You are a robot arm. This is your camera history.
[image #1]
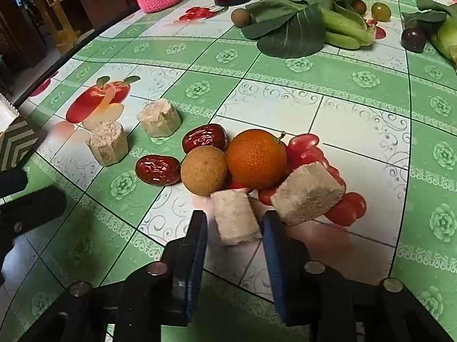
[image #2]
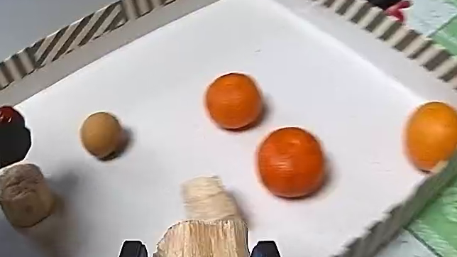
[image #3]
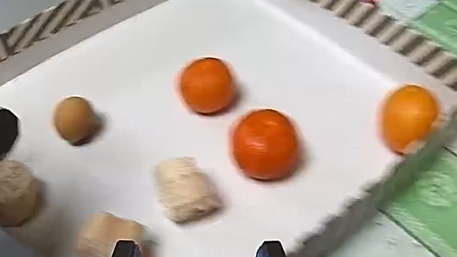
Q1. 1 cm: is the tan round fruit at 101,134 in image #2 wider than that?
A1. Yes.

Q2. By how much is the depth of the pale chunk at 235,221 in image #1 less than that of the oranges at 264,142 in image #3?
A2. 7.6 cm.

